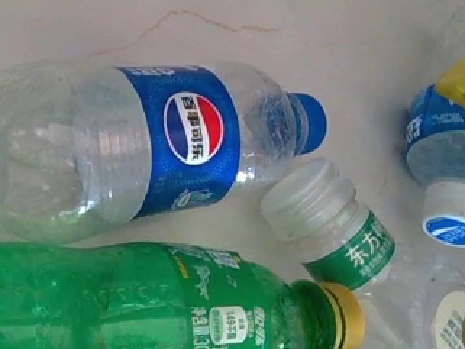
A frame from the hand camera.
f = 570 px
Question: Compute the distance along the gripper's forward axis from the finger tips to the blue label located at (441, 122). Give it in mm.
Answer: Around 203 mm.

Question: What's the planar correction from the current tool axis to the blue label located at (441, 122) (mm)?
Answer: Right by 144 mm, then down by 71 mm.

